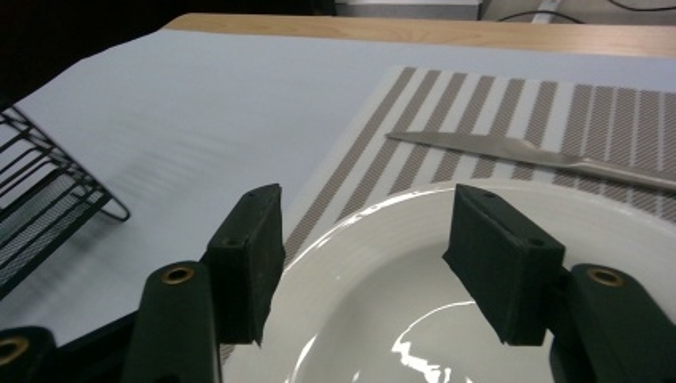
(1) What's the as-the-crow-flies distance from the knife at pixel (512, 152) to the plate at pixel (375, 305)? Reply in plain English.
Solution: 137 millimetres or so.
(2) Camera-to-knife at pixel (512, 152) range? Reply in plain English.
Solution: It's roughly 226 millimetres from the lens.
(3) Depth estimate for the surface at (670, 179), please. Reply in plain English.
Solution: Its depth is about 190 millimetres.
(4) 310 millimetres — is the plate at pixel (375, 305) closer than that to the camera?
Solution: yes
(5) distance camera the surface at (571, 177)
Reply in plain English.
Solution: The surface at (571, 177) sits about 207 millimetres away.
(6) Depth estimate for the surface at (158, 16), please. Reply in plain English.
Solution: Somewhere near 1300 millimetres.
